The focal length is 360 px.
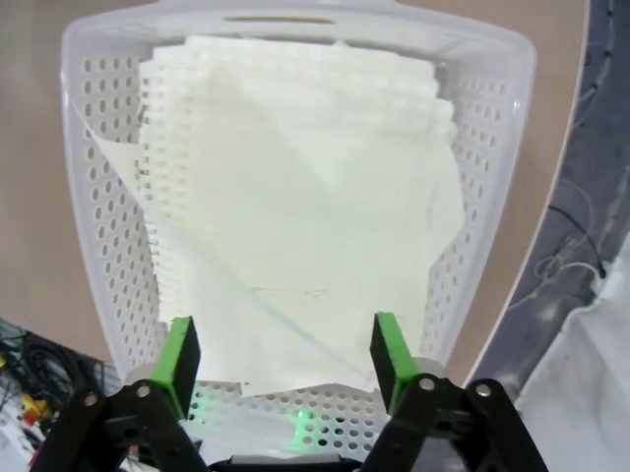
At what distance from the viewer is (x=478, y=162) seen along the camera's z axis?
0.157 metres

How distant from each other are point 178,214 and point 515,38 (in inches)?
8.28

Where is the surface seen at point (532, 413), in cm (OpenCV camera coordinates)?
(94.8, 73.7, 123.7)

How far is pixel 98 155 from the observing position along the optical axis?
0.556 feet

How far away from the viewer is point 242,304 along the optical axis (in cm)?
24.6

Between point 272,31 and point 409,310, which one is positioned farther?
point 409,310

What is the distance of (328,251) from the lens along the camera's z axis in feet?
0.713

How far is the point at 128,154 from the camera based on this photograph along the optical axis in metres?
0.196

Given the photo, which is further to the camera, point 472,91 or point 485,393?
point 472,91

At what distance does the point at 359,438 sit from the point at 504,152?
23.2cm

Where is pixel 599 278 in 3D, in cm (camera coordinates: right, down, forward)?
(110.8, 13.1, 107.3)

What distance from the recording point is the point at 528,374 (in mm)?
1370

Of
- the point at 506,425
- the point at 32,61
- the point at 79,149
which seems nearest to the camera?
the point at 506,425

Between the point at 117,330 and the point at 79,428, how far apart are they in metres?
0.149

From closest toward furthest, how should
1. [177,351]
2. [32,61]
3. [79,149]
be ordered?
[177,351] → [79,149] → [32,61]

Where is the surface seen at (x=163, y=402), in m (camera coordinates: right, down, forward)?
(-0.045, 0.047, 0.092)

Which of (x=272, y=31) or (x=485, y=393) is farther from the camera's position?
(x=272, y=31)

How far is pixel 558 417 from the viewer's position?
3.456ft

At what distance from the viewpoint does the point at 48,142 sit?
8.89 inches

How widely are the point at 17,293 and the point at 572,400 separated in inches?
62.65

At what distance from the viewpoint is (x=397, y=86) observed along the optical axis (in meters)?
0.178

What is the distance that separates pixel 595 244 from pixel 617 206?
0.581 ft
